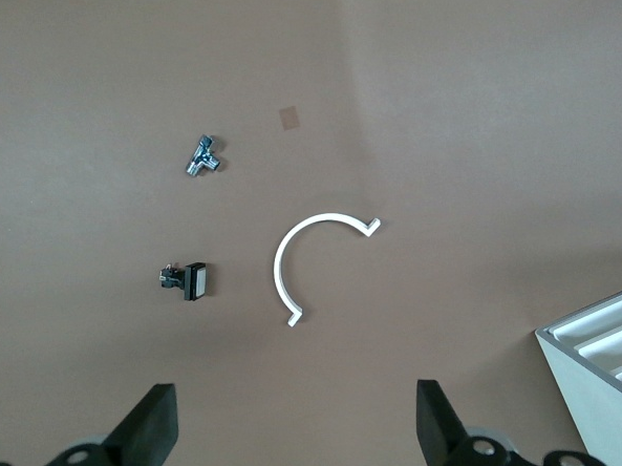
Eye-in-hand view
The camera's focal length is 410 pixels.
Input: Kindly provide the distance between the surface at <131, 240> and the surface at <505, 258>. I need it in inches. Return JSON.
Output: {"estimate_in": 21.7}
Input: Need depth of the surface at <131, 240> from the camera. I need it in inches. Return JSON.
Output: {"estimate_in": 23.9}
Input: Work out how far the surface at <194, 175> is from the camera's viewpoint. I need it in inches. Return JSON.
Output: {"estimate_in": 23.3}
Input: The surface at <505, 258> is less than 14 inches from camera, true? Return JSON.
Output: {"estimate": false}
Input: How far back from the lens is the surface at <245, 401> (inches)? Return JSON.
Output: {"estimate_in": 24.7}
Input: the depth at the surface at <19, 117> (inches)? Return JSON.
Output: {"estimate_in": 23.2}
